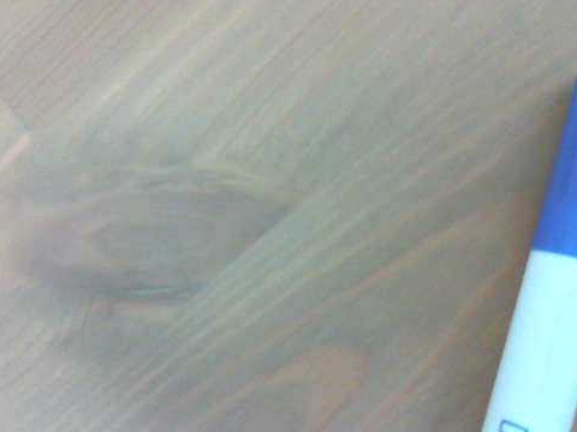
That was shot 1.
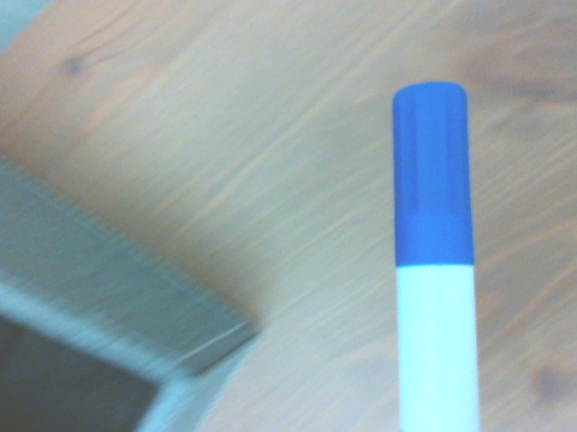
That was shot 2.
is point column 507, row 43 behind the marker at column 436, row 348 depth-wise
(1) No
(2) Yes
(2)
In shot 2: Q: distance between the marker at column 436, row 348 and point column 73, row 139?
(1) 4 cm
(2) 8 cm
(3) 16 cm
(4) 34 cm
(3)
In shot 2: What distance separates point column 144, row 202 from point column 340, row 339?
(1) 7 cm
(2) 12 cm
(1)
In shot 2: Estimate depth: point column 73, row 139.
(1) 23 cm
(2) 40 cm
(1)
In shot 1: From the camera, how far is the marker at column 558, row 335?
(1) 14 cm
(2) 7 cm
(1)
